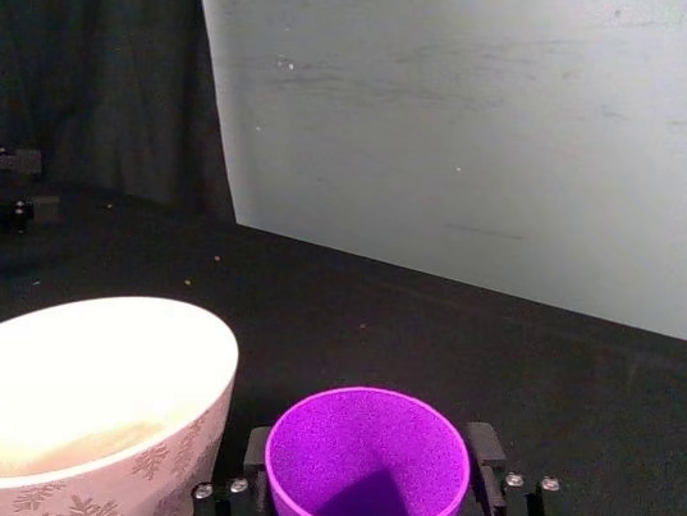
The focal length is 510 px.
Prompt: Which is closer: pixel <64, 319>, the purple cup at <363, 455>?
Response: The purple cup at <363, 455>

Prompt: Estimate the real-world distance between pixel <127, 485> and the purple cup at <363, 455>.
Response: About 8.1 centimeters

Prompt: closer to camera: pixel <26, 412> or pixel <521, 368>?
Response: Pixel <26, 412>

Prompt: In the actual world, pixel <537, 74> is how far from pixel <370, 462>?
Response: About 62.4 centimeters

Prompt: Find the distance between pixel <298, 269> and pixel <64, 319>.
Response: About 25.9 centimeters

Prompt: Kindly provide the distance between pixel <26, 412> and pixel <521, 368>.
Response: About 30.2 centimeters

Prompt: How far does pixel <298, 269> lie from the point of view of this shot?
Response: About 49.8 centimeters

